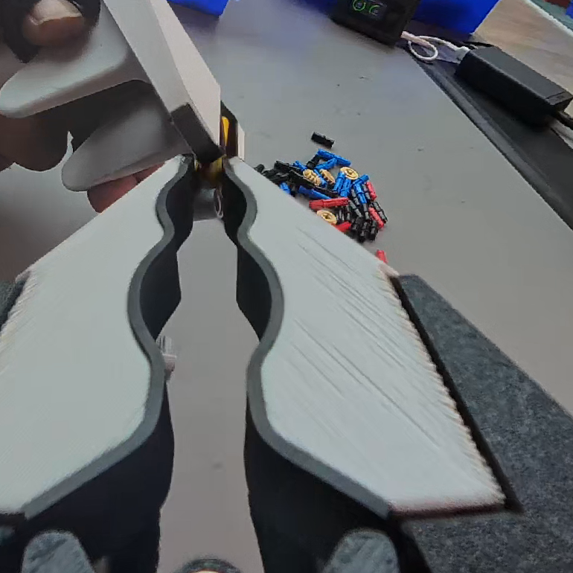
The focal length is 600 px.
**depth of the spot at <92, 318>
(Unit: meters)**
0.086 m

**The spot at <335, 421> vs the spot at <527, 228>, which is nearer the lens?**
the spot at <335, 421>

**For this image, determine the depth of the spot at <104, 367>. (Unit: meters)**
0.079 m

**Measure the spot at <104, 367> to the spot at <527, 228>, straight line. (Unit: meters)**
0.424 m

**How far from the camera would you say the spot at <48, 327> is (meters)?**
0.084 m

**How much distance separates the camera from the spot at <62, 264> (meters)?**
0.095 m

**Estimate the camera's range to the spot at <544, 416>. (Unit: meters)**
0.081 m

